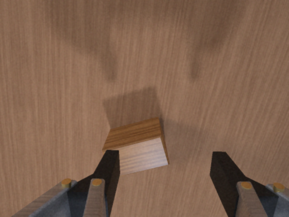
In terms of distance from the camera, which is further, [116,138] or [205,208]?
[205,208]

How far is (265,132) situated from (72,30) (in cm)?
20.7

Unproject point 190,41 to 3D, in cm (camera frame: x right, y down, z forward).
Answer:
(4.0, -5.8, 16.9)

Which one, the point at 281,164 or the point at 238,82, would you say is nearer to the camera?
the point at 238,82

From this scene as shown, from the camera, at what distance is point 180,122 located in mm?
194

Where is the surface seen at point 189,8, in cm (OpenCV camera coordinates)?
(3.7, -8.2, 16.0)

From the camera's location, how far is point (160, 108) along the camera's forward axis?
18.9 cm

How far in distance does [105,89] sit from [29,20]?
85 millimetres

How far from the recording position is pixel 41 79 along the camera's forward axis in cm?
18.1

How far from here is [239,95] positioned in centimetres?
18.4

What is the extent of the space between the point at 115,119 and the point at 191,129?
0.077 meters

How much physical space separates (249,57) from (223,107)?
0.162 ft

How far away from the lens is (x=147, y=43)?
0.170 metres

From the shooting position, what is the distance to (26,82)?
0.596 feet

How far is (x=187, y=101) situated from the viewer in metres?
0.187

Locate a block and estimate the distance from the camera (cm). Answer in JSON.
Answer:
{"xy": [138, 145], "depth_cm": 15.5}

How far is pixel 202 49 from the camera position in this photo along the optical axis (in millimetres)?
171

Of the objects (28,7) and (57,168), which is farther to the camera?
(57,168)
